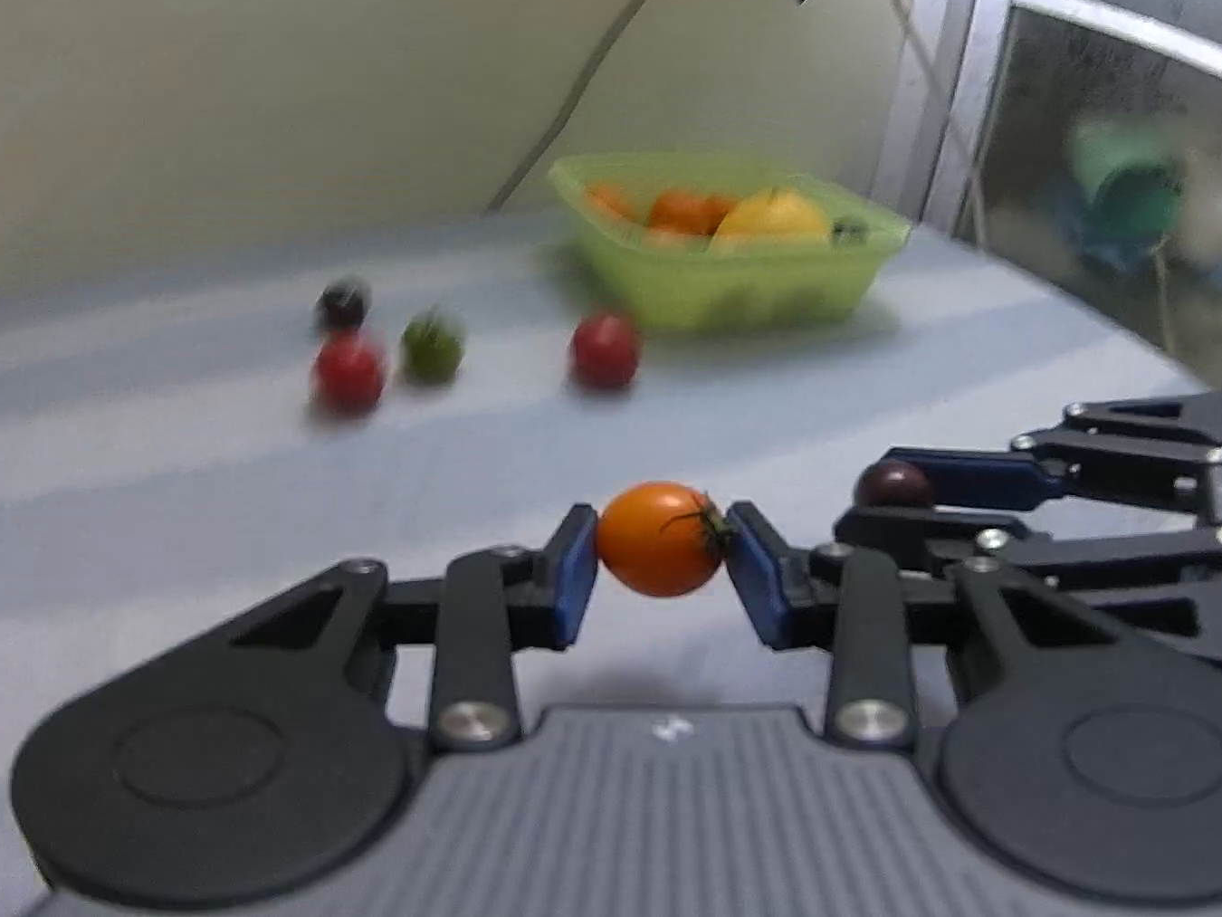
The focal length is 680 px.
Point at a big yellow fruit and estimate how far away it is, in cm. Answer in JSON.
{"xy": [774, 213], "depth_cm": 33.7}
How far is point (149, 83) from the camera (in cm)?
29.4
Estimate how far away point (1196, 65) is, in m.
0.410
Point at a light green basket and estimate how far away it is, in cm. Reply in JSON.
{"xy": [689, 291], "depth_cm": 30.9}
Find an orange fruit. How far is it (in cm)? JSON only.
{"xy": [658, 535], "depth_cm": 13.9}
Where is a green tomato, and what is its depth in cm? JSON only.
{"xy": [432, 343], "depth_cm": 26.3}
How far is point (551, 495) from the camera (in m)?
0.226
